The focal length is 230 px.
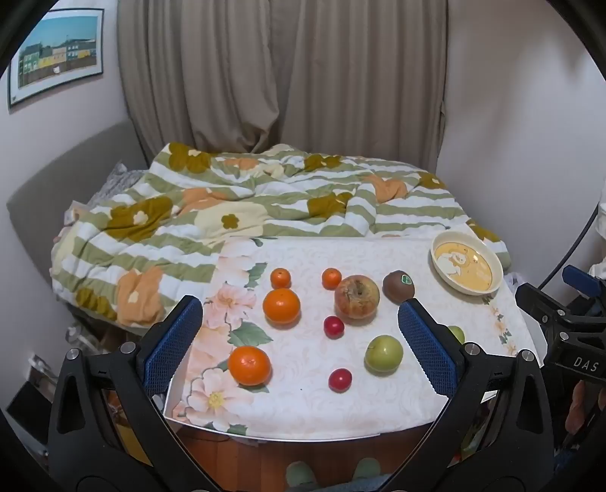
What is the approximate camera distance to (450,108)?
1.105 m

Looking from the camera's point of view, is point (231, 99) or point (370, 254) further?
point (231, 99)

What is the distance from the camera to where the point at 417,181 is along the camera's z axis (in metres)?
1.142

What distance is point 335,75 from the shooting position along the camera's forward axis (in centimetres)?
119.7

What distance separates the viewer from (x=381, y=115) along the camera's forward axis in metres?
1.350

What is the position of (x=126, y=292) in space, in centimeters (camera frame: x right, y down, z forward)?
(-58.1, 20.2, 59.3)

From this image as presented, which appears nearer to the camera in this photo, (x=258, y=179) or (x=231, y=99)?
(x=258, y=179)

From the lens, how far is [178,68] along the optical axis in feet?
3.437

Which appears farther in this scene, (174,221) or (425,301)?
(174,221)

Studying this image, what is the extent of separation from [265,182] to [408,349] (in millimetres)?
915

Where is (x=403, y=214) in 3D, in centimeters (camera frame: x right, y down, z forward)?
(44.1, -7.5, 94.5)

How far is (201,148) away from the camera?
137.8 cm

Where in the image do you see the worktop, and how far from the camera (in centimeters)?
(303, 409), 24.7 centimeters

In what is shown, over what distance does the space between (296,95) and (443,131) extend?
38.88 inches

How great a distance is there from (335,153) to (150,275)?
4.469 feet

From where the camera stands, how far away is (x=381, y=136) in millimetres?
1452

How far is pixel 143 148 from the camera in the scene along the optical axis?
1338 mm

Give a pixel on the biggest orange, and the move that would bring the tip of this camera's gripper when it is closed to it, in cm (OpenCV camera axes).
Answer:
(281, 307), offset (-3.0, 7.9, 20.7)

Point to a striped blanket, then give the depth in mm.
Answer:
(235, 212), 865 mm

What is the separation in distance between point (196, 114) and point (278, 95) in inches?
20.74
